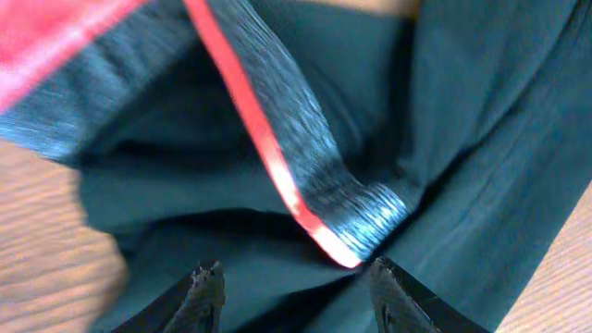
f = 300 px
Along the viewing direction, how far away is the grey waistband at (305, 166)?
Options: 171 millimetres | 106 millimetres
171 millimetres

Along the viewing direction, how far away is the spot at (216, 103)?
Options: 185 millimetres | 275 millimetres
185 millimetres

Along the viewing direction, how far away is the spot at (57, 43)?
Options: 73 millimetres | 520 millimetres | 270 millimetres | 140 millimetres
140 millimetres

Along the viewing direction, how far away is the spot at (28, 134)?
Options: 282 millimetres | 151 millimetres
151 millimetres

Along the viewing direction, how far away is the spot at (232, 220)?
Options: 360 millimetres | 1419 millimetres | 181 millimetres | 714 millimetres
181 millimetres

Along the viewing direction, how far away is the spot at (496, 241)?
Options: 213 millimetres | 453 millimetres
213 millimetres

